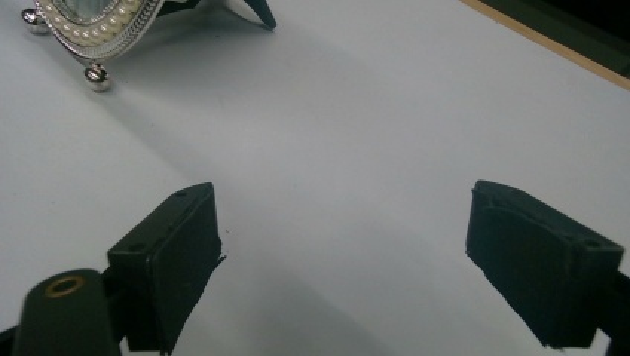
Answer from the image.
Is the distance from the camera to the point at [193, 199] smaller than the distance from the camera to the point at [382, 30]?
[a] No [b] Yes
[b] Yes
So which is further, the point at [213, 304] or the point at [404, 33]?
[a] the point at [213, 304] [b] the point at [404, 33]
[b] the point at [404, 33]
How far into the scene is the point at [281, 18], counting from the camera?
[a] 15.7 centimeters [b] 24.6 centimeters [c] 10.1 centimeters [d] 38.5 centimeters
[b] 24.6 centimeters
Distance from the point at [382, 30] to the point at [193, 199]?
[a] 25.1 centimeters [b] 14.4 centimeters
[a] 25.1 centimeters
